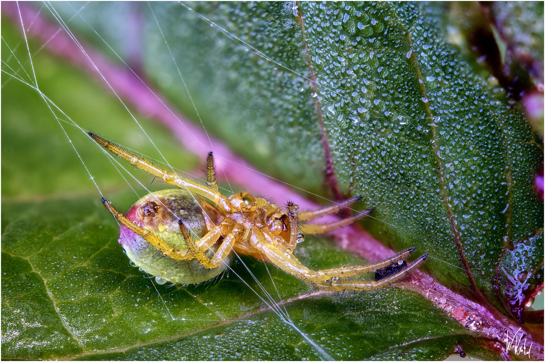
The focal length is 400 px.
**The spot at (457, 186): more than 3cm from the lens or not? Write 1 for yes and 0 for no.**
0

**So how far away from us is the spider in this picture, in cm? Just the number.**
1.6

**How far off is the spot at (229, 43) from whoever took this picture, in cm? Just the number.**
1.7

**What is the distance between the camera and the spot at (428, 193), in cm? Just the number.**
1.4

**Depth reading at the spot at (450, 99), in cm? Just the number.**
1.4

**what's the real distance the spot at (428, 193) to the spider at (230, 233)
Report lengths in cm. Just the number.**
0.8

